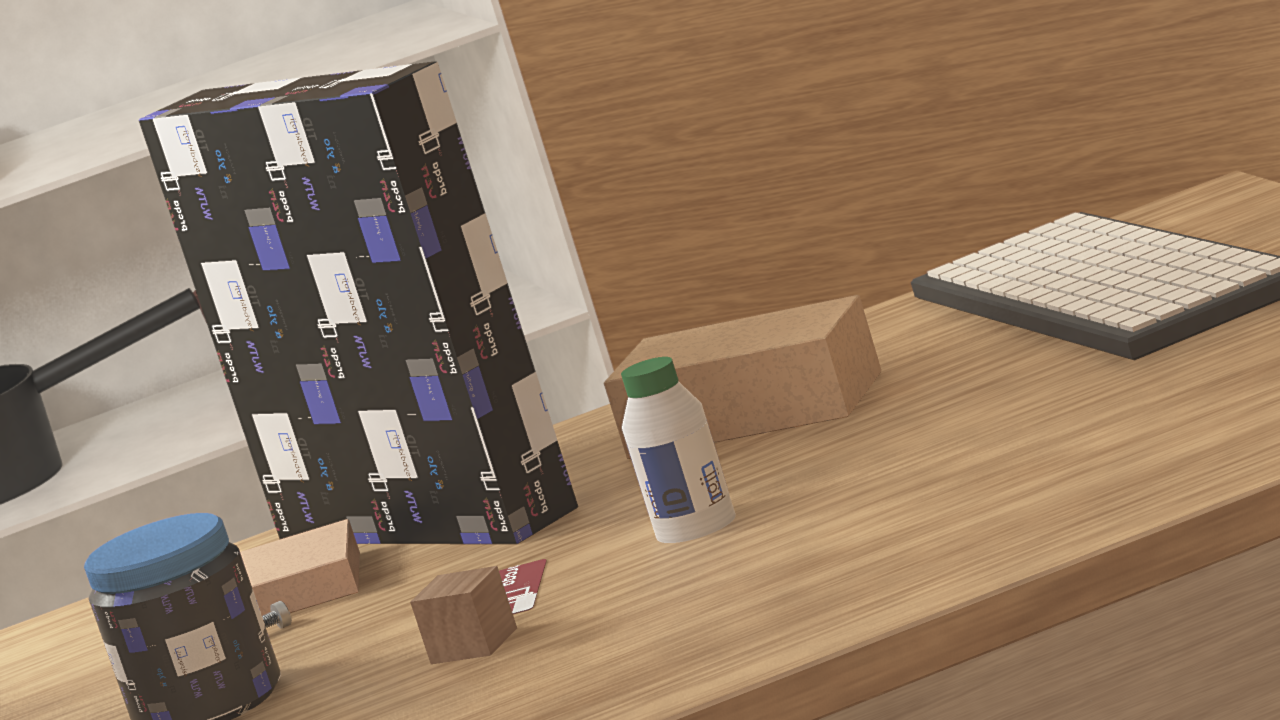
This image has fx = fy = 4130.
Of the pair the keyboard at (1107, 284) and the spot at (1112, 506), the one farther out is the keyboard at (1107, 284).
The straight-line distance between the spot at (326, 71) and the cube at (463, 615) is 1.7 m.
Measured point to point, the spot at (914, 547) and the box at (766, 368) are 0.3 m apart.
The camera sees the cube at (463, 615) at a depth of 2.2 m.
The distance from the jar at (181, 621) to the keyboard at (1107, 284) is 0.6 m.
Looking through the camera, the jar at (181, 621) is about 2.2 m away.
